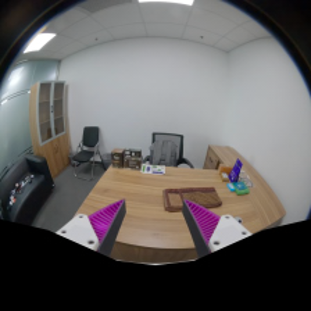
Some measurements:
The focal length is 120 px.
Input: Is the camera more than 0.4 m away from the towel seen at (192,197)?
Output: yes
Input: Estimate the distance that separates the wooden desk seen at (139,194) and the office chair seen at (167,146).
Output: The distance is about 0.85 m.
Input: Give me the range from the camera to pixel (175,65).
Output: That's 1.56 m.
